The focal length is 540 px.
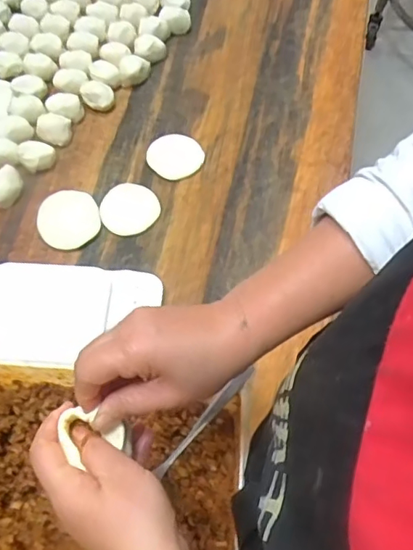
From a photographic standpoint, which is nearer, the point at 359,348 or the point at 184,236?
the point at 359,348

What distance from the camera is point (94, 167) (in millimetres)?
745

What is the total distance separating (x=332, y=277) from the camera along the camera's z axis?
0.341 meters

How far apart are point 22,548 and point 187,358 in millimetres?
285

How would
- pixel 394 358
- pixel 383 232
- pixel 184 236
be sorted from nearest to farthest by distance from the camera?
pixel 394 358 < pixel 383 232 < pixel 184 236

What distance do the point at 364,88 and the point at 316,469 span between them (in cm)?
185.0

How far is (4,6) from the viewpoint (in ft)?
2.826

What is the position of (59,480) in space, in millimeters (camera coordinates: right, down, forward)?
(-88, 124, 327)

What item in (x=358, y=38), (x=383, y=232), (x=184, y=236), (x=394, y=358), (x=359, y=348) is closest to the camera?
(x=394, y=358)

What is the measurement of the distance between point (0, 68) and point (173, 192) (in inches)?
13.40

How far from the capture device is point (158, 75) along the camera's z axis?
0.820 m

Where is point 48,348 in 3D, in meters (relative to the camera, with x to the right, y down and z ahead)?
(-0.172, 0.081, 0.594)

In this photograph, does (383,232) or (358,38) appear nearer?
(383,232)

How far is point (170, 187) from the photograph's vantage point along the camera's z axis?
734 mm

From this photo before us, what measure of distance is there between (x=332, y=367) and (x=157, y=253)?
45.7 centimetres

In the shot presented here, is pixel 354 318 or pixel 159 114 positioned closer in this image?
pixel 354 318

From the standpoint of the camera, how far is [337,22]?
34.86 inches

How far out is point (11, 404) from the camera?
0.543 meters

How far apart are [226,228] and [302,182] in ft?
0.409

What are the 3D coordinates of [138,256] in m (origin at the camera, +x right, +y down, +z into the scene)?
(-0.085, -0.024, 0.680)

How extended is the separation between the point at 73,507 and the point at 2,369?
0.233m

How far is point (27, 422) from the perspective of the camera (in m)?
0.543

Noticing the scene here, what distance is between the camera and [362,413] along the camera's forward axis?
0.210m
